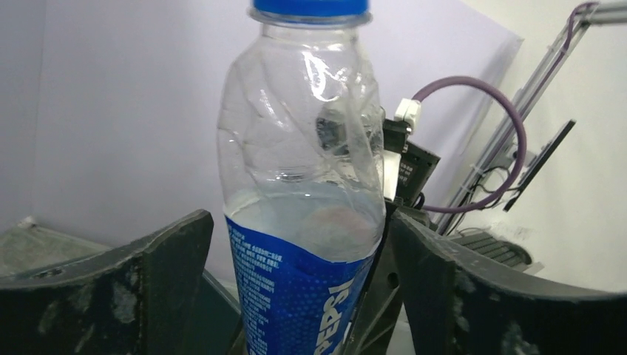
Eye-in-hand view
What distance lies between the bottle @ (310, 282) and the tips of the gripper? 3.7 centimeters
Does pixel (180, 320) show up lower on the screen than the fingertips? yes
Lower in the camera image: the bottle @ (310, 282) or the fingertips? the bottle @ (310, 282)
